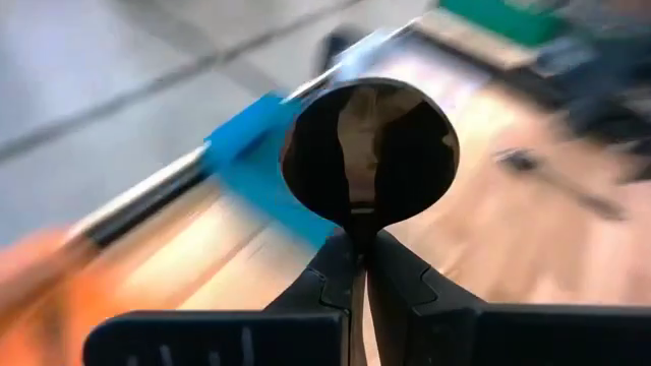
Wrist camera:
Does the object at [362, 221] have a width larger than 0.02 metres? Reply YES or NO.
YES

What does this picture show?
A black gripper holds a dark, shiny spoon-like utensil over a wooden surface with blue, orange and green things around it.

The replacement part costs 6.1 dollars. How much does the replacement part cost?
The replacement part costs 6.1 dollars.

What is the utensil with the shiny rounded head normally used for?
Scooping or stirring food

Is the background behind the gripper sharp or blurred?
The background is blurred.

